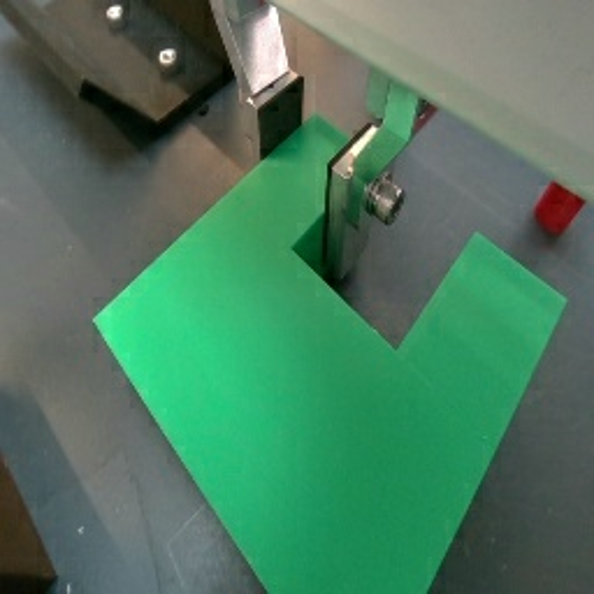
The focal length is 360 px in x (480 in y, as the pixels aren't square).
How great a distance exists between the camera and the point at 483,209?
170mm

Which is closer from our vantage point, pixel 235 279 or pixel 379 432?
pixel 379 432

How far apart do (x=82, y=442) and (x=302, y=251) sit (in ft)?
0.298

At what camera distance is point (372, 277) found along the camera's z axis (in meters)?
0.154

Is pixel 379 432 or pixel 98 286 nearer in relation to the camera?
pixel 379 432

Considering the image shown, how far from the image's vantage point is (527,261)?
0.158 m

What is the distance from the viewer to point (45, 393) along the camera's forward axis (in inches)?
5.16

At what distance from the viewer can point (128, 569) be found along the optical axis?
0.359 feet

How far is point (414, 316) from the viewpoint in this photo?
0.146 m

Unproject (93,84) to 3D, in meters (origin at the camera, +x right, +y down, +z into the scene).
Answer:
(-0.082, -0.066, 0.150)

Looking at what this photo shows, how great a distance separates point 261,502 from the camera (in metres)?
0.087

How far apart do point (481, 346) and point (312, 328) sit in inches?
1.87

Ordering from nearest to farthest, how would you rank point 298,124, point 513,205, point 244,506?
point 244,506 → point 298,124 → point 513,205

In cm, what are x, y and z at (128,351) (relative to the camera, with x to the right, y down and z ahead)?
(-4.7, 1.2, 10.6)

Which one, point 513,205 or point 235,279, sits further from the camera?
point 513,205

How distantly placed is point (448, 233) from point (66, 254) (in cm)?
17.0

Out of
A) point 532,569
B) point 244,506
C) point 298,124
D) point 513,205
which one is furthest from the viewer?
point 513,205

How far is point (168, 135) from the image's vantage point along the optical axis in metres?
0.187

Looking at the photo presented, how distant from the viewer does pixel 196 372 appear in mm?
102

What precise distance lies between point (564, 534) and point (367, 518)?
0.256 feet

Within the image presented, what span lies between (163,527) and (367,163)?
10.7cm

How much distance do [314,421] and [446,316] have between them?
46 millimetres

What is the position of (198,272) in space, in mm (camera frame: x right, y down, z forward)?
(-30, -6, 116)
